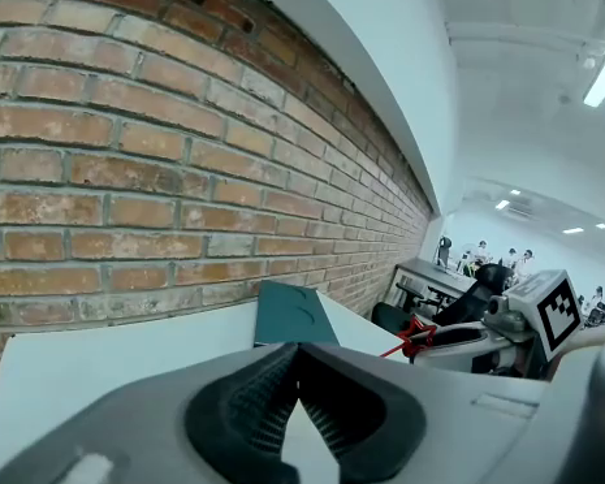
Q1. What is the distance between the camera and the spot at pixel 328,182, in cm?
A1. 60.4 cm.

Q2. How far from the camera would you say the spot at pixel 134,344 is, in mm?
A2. 247 mm.

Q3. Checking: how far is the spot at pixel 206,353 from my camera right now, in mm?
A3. 294 mm.

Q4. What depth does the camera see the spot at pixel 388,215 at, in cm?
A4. 110.7 cm.

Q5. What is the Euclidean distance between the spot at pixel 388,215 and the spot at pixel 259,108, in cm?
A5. 95.8 cm.

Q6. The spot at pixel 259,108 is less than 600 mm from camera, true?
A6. Yes.

